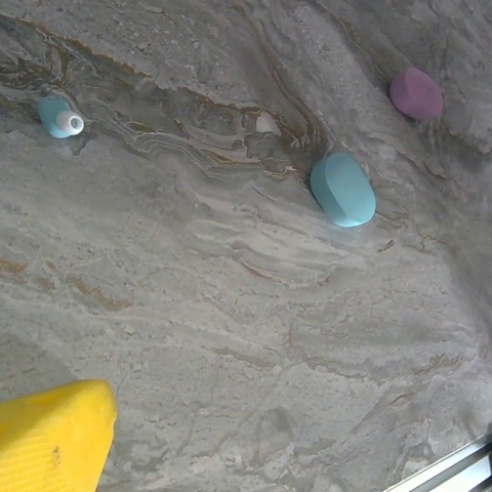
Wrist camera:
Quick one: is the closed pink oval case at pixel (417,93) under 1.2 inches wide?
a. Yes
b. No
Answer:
b.
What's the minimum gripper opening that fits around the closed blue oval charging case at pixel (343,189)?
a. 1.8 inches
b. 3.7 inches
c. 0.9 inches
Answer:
a.
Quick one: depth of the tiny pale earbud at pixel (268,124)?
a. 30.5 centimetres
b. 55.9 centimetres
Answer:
a.
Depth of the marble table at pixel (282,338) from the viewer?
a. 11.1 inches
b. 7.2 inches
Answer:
a.
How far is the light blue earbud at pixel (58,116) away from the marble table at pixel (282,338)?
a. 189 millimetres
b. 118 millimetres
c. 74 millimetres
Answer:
a.
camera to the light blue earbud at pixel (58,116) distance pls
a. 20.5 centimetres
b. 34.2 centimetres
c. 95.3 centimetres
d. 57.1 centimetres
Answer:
a.
